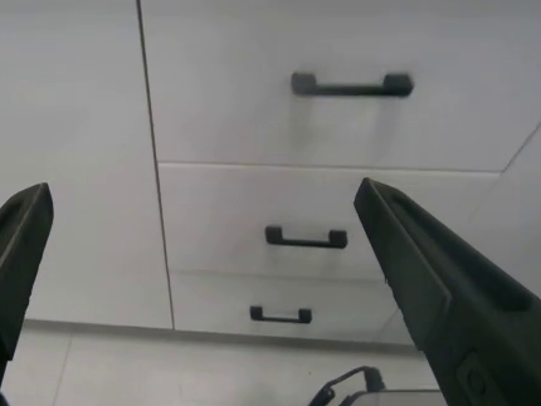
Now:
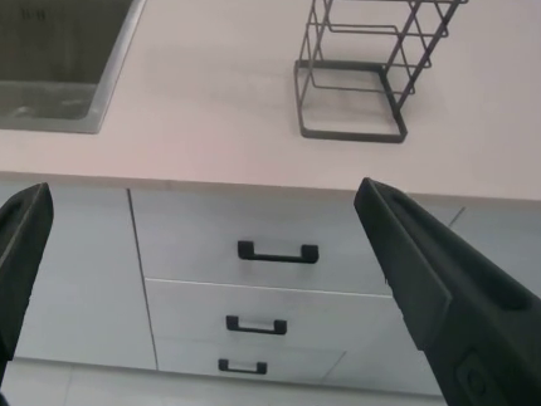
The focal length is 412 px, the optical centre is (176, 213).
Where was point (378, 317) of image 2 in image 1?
[475, 211]
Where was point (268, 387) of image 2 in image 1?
[310, 351]
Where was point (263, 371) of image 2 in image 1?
[307, 320]
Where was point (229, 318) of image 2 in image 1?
[270, 230]
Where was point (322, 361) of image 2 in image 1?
[384, 301]
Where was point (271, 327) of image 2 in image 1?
[325, 239]
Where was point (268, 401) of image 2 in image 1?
[309, 370]
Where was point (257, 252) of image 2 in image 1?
[323, 80]
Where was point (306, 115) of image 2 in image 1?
out of view
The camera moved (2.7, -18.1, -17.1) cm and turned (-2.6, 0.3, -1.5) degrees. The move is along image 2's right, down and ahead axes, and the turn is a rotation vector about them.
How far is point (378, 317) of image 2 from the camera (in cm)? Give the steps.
In image 1: (475, 211)
Lens distortion: small
Corrected for the turn = (475, 211) rotated by (2.6, -0.3, 1.5) degrees = (472, 200)
Disparity in y = 200 - 317 = -117 px
Pixels from centre = 200 - 213 = -13 px
Depth = (focal length · move down - pixels from centre · move ahead) / disparity = (412 · (-18.1) - (-13) · (-17.1)) / (-117) = (-7457.2 - 222.3) / (-117) = -7679.5 / (-117) = 65.6 cm
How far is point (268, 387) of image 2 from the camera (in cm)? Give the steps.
In image 1: (310, 351)
Lens distortion: small
Corrected for the turn = (310, 351) rotated by (2.6, -0.3, 1.5) degrees = (302, 334)
Disparity in y = 334 - 387 = -53 px
Pixels from centre = 334 - 213 = 121 px
Depth = (focal length · move down - pixels from centre · move ahead) / disparity = (412 · (-18.1) - 121 · (-17.1)) / (-53) = (-7457.2 - (-2069.1)) / (-53) = -5388.1 / (-53) = 101.7 cm
